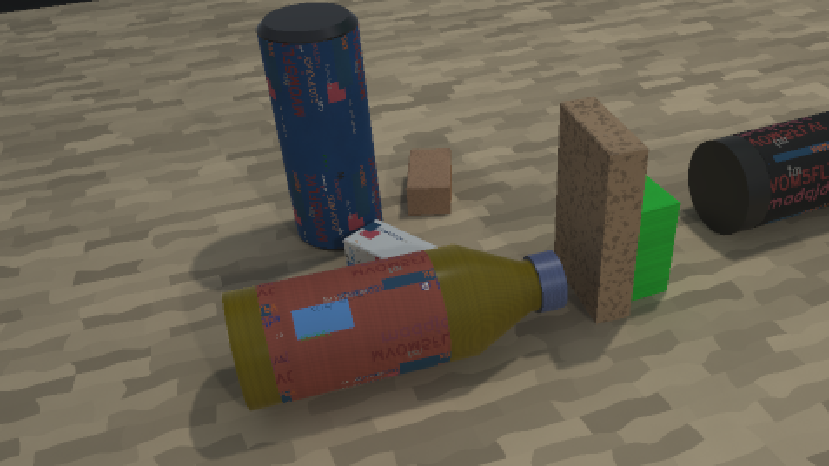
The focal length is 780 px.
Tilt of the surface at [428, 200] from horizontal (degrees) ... 90 degrees
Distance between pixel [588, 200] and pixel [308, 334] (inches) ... 5.9 inches
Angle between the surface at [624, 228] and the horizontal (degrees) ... 90 degrees
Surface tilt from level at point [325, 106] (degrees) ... 90 degrees
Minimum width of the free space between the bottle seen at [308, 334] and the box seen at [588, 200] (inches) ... 0.8 inches
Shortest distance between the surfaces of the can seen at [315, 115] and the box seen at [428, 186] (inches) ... 0.7 inches
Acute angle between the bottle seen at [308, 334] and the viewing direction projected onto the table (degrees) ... 78 degrees
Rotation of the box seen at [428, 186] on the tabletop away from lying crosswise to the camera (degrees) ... 87 degrees
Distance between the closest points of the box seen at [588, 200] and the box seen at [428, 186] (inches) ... 3.3 inches
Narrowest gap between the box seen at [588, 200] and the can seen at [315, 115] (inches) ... 4.3 inches
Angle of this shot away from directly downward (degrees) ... 57 degrees
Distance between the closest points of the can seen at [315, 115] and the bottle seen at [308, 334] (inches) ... 2.9 inches
